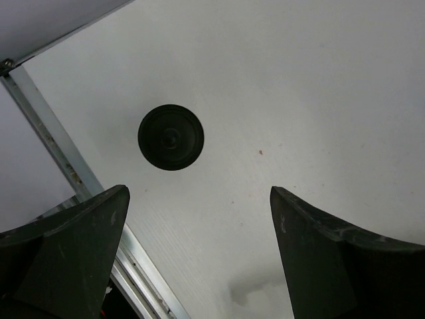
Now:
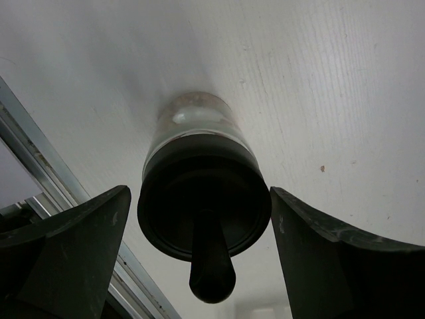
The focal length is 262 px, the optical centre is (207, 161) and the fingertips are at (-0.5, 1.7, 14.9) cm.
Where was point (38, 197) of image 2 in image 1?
[70, 200]
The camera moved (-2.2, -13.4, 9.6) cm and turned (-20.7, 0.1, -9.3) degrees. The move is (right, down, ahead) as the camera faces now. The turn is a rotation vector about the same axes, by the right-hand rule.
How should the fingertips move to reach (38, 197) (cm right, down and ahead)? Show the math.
Same point in image 1: (70, 200)
Lens distortion: small
Without the rotation = (70, 200) rotated by (20.7, -0.1, 9.3) degrees = (69, 81)
Shift in y = 81 − 197 = -116 px
Pixels from centre = 81 − 161 = -80 px
Depth = (focal length × move down − pixels from centre × move ahead) / shift = (262 × (-13.4) − (-80) × 9.6) / (-116) = (-3510.8 − (-768)) / (-116) = -2742.8 / (-116) = 23.6 cm
Right of the camera ≈ -15.4 cm
Down from the camera ≈ 3.2 cm
Offset = (right, down, depth) − fingertips = (-15.4, 3.2, 23.6) − (-0.5, 1.7, 14.9) = (-14.9, 1.5, 8.7) cm
Between the fingers? no
